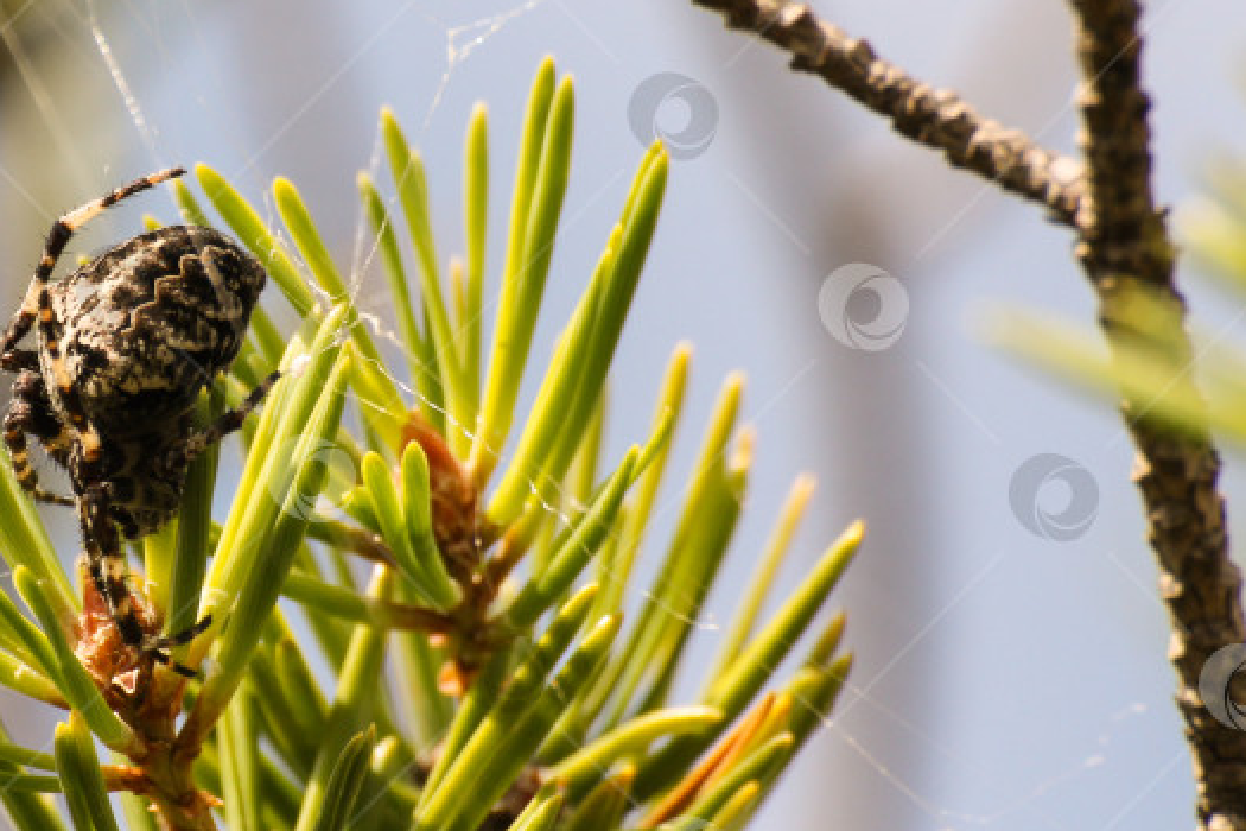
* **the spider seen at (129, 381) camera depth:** 12 cm
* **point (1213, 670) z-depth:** 11 cm
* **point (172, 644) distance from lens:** 12 cm
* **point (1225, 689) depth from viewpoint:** 11 cm
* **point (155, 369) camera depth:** 12 cm
